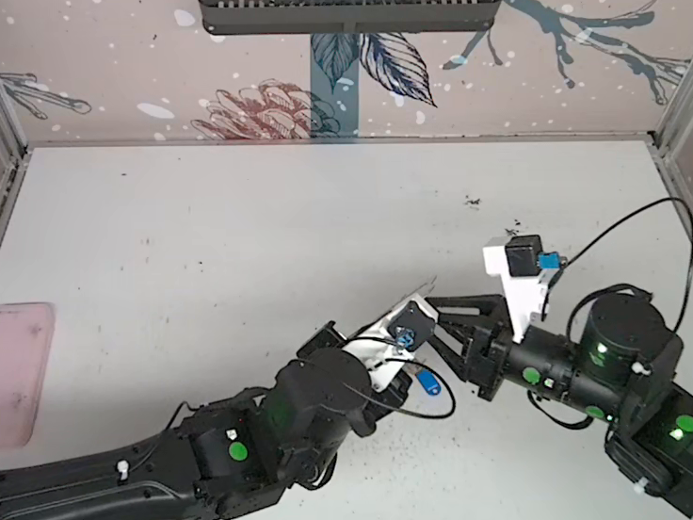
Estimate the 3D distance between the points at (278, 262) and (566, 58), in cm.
60.4
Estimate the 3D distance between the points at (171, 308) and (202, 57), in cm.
43.5
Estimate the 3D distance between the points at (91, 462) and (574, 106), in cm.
104.4
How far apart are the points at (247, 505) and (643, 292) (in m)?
0.37
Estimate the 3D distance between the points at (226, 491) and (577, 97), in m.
0.98
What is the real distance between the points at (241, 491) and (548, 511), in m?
0.48
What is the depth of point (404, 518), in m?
0.83
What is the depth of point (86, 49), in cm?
114.4
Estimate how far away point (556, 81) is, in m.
1.21
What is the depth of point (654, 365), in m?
0.52
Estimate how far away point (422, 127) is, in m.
1.27
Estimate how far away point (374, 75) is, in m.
1.21
